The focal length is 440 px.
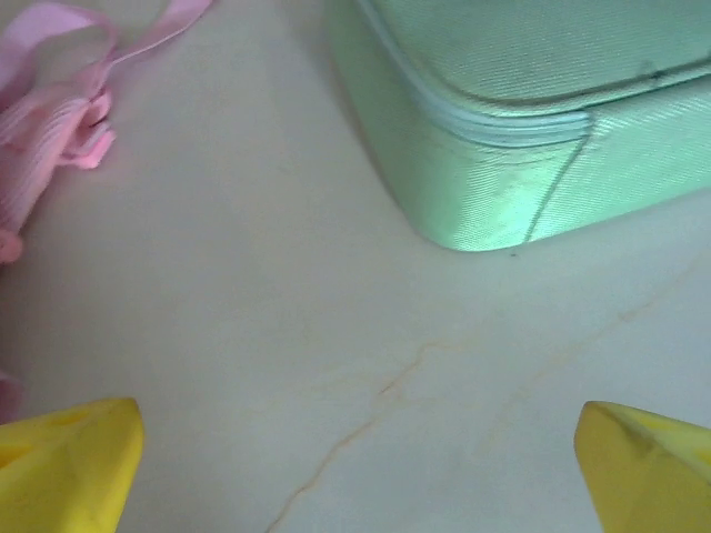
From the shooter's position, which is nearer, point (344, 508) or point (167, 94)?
point (344, 508)

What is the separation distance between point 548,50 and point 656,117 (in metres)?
0.046

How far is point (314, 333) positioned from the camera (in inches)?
8.08

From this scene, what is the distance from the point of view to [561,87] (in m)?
0.146

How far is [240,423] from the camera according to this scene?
18.9 cm

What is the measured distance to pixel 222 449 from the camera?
18.5 cm

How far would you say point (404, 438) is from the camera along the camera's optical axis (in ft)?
0.601

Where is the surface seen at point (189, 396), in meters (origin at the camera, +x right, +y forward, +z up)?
(-0.074, 0.196, -0.059)

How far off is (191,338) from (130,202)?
9.3 cm

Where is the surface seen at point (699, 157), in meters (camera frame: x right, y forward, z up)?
(0.154, 0.192, 0.049)

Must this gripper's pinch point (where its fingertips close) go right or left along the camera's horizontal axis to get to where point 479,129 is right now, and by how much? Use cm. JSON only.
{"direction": "right", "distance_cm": 4.2}

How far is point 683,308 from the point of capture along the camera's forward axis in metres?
0.201

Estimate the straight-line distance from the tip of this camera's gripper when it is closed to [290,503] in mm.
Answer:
105

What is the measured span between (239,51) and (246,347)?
0.682ft

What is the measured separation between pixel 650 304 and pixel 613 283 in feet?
0.059

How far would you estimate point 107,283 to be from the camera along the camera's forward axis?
0.733 ft

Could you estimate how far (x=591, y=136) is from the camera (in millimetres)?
155

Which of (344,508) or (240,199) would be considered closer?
(344,508)

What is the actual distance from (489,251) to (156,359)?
17.0 cm

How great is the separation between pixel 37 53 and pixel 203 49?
11.9 cm

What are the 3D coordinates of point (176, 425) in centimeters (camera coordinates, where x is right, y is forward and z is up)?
(-7.8, 19.1, -7.0)

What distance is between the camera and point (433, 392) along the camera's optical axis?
19.1cm

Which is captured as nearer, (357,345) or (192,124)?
(357,345)

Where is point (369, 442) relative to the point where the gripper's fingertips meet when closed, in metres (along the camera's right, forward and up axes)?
(0.005, 0.089, -0.040)

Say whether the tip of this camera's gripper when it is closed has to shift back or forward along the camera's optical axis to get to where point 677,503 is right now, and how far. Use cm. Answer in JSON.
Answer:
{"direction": "back", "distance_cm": 2.7}
